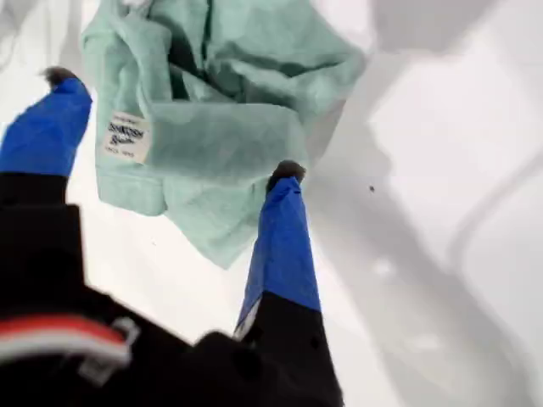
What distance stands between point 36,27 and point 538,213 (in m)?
0.399

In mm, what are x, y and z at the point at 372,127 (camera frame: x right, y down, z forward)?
(57, -42, 232)

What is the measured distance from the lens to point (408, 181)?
230 mm

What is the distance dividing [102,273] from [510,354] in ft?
1.120

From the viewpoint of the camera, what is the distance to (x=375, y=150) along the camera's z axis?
0.235m

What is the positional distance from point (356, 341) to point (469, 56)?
181 mm

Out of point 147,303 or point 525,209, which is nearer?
point 525,209

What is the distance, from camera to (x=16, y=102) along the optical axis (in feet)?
1.320

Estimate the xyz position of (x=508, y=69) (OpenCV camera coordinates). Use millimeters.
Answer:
(111, -62, 194)

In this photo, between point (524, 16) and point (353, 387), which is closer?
point (524, 16)

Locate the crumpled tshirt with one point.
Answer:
(230, 136)

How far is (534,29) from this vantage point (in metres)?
0.185

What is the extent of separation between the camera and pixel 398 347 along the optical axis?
0.860ft

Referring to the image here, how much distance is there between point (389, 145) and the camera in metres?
0.230

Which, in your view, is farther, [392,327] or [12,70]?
[12,70]

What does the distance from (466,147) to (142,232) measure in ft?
0.856

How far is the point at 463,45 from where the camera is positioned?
0.200 meters

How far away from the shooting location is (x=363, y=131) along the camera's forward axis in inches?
9.24
